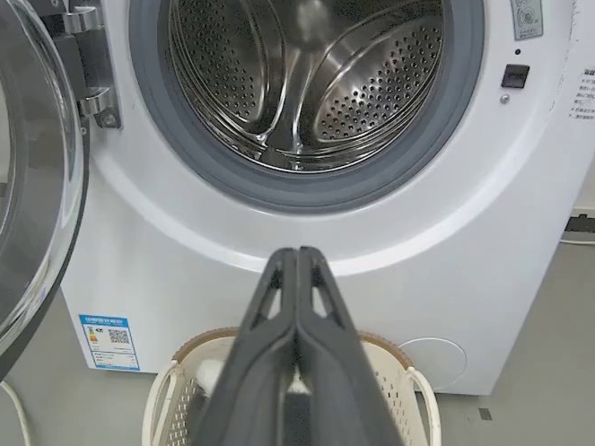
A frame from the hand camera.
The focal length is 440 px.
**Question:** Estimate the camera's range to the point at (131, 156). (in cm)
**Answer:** It's about 49.1 centimeters away.

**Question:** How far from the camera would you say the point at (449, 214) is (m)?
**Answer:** 0.496 meters or so.

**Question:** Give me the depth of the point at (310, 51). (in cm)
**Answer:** 76.1 centimeters from the camera.

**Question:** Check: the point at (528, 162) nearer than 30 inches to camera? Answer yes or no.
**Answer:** Yes

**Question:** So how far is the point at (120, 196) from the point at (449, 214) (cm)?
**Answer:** Roughly 37.3 centimeters.

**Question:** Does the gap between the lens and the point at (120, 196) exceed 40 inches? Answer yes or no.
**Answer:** No

